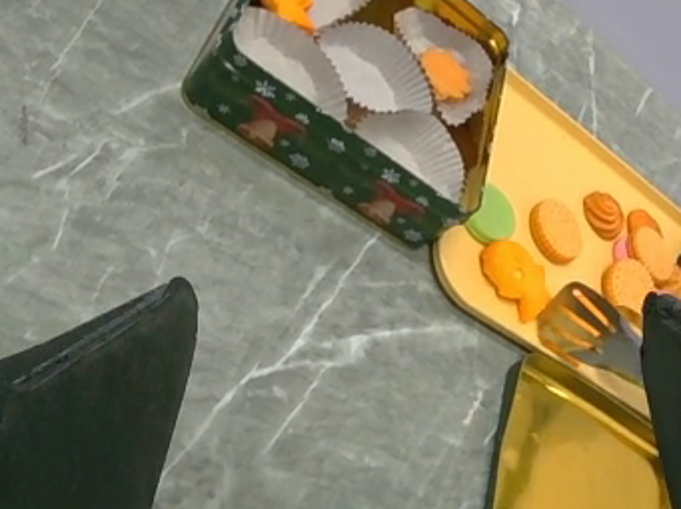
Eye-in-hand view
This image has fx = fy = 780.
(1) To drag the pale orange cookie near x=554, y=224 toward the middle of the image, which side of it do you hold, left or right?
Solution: left
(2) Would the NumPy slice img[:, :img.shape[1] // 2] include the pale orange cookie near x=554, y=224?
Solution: no
